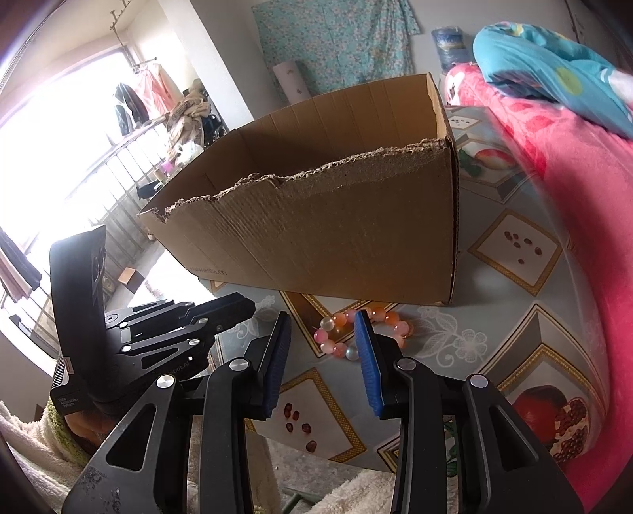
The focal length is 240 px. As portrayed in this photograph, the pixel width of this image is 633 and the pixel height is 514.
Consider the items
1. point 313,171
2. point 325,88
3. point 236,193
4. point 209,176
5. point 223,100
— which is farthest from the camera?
point 325,88

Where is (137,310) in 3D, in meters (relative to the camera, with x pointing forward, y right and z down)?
(0.152, -0.152, 0.043)

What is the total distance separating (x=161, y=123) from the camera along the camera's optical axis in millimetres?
1871

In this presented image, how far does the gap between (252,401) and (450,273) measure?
0.116m

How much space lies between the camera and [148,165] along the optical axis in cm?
185.9

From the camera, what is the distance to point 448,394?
65mm

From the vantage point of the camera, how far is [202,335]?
0.129m

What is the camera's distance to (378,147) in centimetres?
28.7

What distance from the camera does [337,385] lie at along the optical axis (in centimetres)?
13.8

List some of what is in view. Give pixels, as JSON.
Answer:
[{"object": "pink bead bracelet", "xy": [340, 349]}]

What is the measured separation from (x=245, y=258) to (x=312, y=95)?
2186 mm

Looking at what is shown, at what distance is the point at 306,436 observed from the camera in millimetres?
119

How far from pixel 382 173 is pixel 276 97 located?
2187 millimetres

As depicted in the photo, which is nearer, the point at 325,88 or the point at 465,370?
the point at 465,370

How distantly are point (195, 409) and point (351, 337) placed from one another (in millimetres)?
114

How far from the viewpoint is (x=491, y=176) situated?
20.5 cm

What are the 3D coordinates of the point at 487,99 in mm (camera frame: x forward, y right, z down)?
(363, 372, -358)

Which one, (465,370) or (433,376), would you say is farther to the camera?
(465,370)
